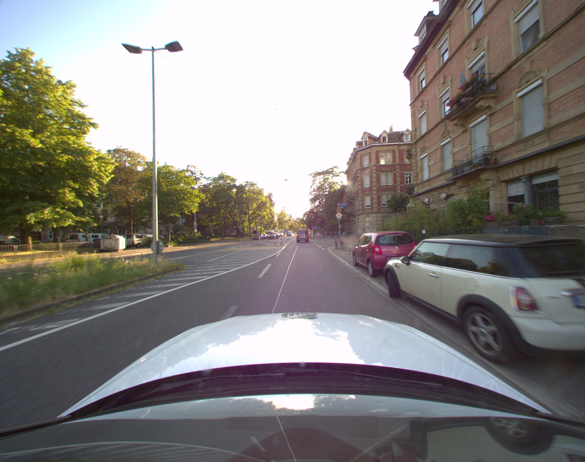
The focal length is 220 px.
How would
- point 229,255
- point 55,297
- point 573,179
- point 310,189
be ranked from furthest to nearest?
point 310,189 > point 229,255 > point 573,179 > point 55,297

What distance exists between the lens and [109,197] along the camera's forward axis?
24.7m

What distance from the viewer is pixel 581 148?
788cm

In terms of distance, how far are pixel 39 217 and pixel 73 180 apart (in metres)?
5.21

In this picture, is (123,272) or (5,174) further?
(5,174)

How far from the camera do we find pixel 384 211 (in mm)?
35960

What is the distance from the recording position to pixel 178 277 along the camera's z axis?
24.3 feet

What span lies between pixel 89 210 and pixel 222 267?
1914 cm

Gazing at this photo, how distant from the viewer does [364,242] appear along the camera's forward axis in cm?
829

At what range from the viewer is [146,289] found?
19.1 ft

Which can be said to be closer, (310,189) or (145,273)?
(145,273)

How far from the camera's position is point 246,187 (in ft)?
175

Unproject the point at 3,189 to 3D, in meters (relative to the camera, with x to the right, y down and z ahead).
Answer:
(-21.39, -2.88, 15.98)

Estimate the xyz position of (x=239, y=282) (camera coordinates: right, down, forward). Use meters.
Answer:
(-1.73, 1.56, 6.60)

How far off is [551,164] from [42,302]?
1652 cm

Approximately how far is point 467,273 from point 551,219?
9.54m

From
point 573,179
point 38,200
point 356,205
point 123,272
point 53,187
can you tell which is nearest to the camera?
point 123,272

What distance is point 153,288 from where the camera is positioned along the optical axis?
19.3 ft

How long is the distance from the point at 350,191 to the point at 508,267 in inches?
1973

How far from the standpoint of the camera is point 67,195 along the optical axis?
684 inches

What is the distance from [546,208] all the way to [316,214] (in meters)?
58.1

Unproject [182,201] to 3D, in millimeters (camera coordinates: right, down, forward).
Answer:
(-15431, -3737, 29733)

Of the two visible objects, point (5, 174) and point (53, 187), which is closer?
point (5, 174)
